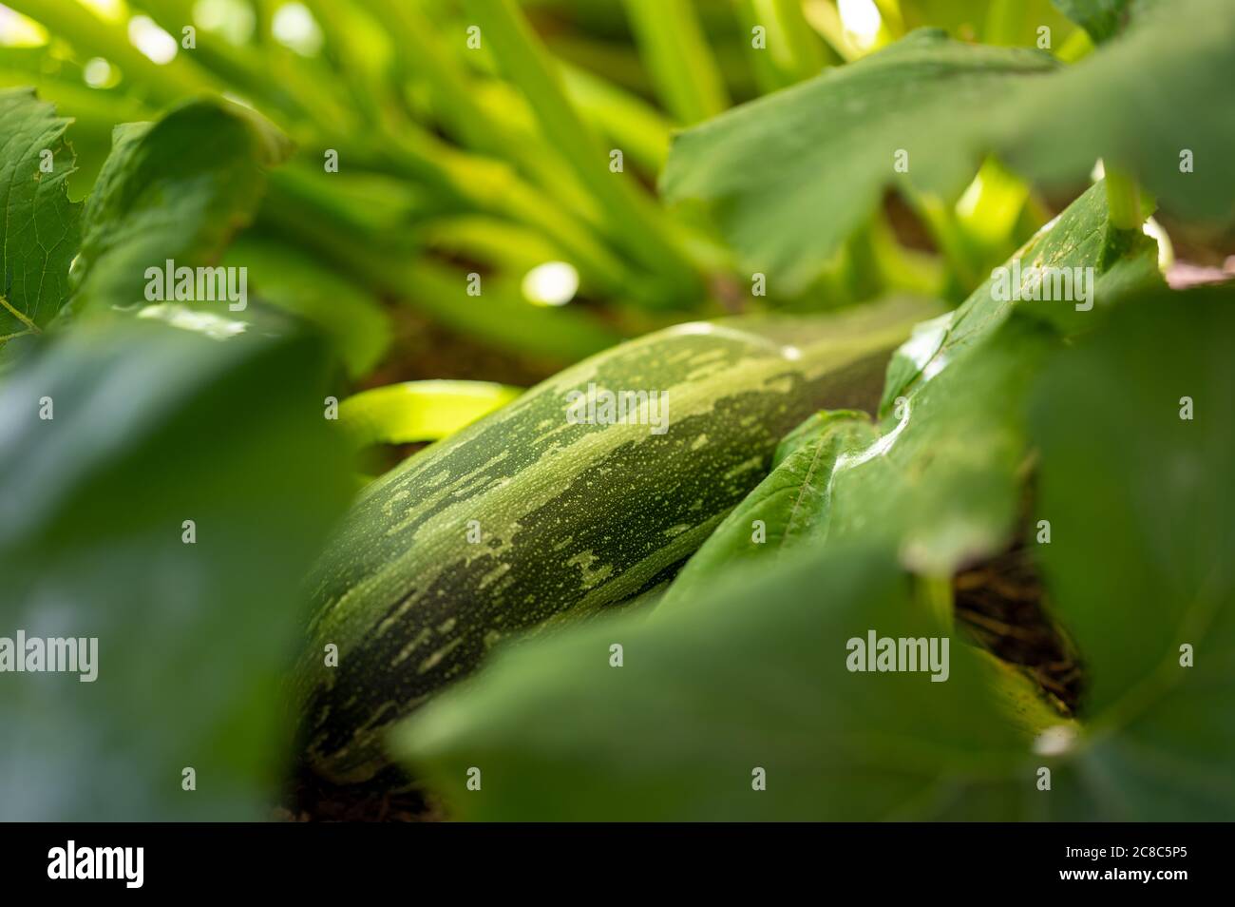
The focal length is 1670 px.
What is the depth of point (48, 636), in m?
0.34
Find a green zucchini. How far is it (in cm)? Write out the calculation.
Pixel: (560, 511)
Edges: (297, 685), (925, 304)
Size in the image = √((925 - 297)² + (685 - 304)²) = 735 px
Actual size ≈ 22.7 cm
Distance = focal length · actual size / size in the image = 1670 · 22.7 / 735 = 51.6 cm
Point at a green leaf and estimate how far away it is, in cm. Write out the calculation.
Pixel: (728, 712)
Edges: (396, 732), (989, 697)
Size in the image = √((989 - 396)² + (732 - 697)²) = 594 px
Actual size ≈ 12.3 cm
Distance = focal length · actual size / size in the image = 1670 · 12.3 / 594 = 34.6 cm
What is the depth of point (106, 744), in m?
0.34
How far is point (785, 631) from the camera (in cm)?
34.8
